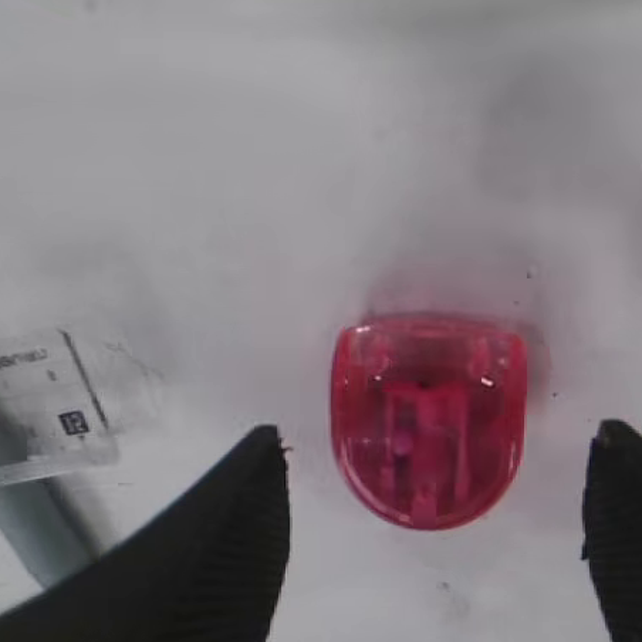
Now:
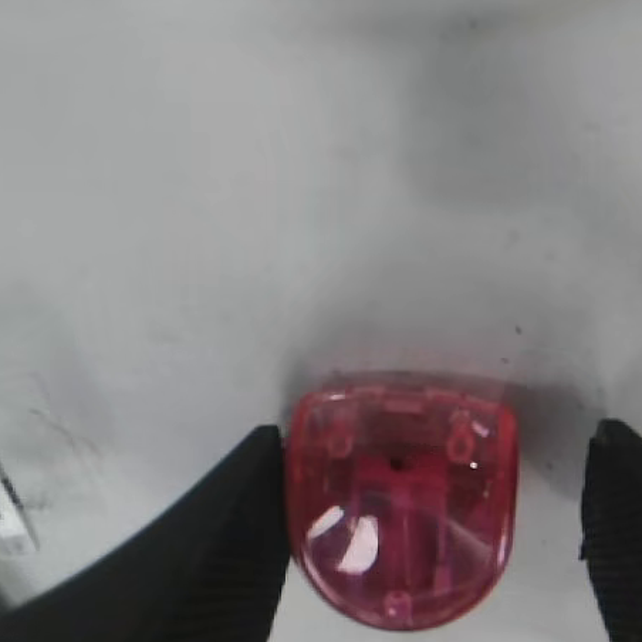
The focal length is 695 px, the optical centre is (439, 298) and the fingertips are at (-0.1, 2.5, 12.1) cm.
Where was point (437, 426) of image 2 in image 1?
[459, 350]
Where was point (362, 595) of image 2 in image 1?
[394, 496]
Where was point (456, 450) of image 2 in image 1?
[475, 370]
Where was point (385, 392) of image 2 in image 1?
[414, 324]
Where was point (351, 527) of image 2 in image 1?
[385, 435]
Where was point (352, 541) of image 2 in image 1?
[386, 447]
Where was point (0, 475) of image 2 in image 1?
[91, 394]
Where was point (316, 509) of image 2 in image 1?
[354, 418]
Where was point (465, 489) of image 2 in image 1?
[482, 405]
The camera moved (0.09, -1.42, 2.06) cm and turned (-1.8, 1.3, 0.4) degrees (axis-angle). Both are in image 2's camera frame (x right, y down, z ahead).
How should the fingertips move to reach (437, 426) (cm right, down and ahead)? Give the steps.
Match in image 1: (459, 350)
Lens distortion: small
Without the rotation = (459, 350) rotated by (1.8, -1.3, -0.4) degrees = (443, 328)
Parallax in y = 328 - 426 = -98 px
Pixels from centre = 328 - 298 = 30 px
Depth = (focal length * move down - pixels from centre * move ahead) / parallax = (695 * (-1.42) - 30 * 2.06) / (-98) = (-986.9 - 61.8) / (-98) = -1048.7 / (-98) = 10.7 cm
Right of the camera = (x - centre x) * depth / focal length = (437 - 439) * 10.7 / 695 = 0.0 cm
Down from the camera = (y - centre y) * depth / focal length = (426 - 298) * 10.7 / 695 = 2.0 cm
From the fingertips = (right, down, depth) - fingertips = (0.0, 2.0, 10.7) - (-0.1, 2.5, 12.1) = (0.1, -0.5, -1.4) cm
Would the fingertips close on that exact spot? maybe
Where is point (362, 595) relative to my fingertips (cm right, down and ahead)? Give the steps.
Match in image 1: (394, 496)
Lens distortion: small
Without the rotation = (394, 496) rotated by (1.8, -1.3, -0.4) degrees = (380, 473)
Parallax in y = 473 - 595 = -122 px
Pixels from centre = 473 - 298 = 175 px
Depth = (focal length * move down - pixels from centre * move ahead) / parallax = (695 * (-1.42) - 175 * 2.06) / (-122) = (-986.9 - 360.5) / (-122) = -1347.4 / (-122) = 11.0 cm
Right of the camera = (x - centre x) * depth / focal length = (362 - 439) * 11.0 / 695 = -1.2 cm
Down from the camera = (y - centre y) * depth / focal length = (595 - 298) * 11.0 / 695 = 4.7 cm
From the fingertips = (right, down, depth) - fingertips = (-1.2, 4.7, 11.0) - (-0.1, 2.5, 12.1) = (-1.1, 2.2, -1.1) cm
Would the fingertips close on that exact spot? maybe
